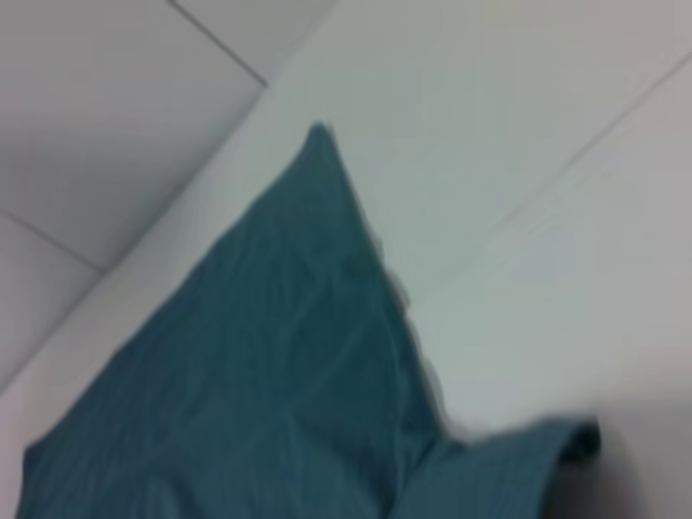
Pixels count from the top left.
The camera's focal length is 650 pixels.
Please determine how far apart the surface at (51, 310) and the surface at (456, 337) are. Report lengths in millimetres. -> Around 885mm.
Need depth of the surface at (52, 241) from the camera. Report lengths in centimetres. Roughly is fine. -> Around 97cm.
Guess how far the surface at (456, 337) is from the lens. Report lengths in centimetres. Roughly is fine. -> Around 33cm.
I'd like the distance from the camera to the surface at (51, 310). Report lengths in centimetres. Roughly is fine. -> Around 104cm.
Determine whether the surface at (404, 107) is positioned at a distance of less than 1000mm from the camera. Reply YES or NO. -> YES.
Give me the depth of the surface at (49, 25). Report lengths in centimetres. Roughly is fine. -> Around 79cm.
